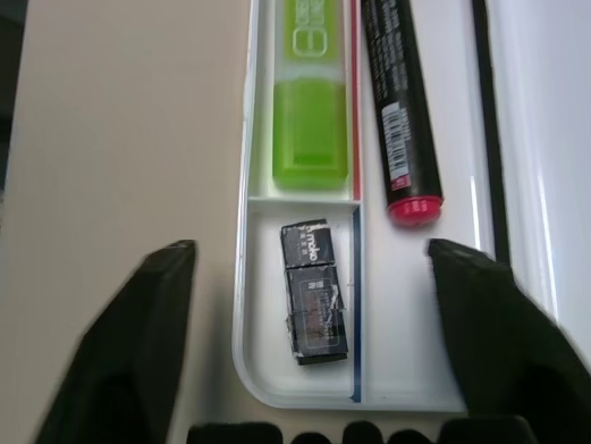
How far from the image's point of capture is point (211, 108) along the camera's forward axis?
16.2 centimetres

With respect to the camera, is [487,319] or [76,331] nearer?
[487,319]

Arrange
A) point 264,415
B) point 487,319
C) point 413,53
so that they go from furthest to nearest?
1. point 413,53
2. point 264,415
3. point 487,319

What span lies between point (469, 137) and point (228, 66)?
0.092m

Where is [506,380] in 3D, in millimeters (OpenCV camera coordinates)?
(42, 32, 91)

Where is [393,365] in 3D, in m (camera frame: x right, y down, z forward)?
(0.031, 0.045, 0.142)

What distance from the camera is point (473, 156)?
0.164 meters

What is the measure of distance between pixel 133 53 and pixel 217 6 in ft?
0.123

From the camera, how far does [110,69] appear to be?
162 mm

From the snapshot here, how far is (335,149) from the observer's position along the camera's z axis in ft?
0.492

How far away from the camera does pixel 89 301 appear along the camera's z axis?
5.51 inches

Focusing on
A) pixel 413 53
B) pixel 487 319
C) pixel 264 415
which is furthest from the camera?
pixel 413 53

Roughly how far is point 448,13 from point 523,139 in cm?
6.0

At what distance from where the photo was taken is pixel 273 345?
141 mm

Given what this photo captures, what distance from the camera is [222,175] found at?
155mm

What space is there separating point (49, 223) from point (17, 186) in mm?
17

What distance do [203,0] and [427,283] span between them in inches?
5.30

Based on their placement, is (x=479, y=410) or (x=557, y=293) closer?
(x=479, y=410)

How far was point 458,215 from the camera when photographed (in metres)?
0.158

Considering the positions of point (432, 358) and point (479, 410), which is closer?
point (479, 410)

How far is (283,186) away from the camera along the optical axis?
0.152 metres

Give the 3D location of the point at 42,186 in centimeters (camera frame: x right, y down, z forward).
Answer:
(-8.6, -1.2, 14.8)

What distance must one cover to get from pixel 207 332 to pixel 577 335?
0.110 meters
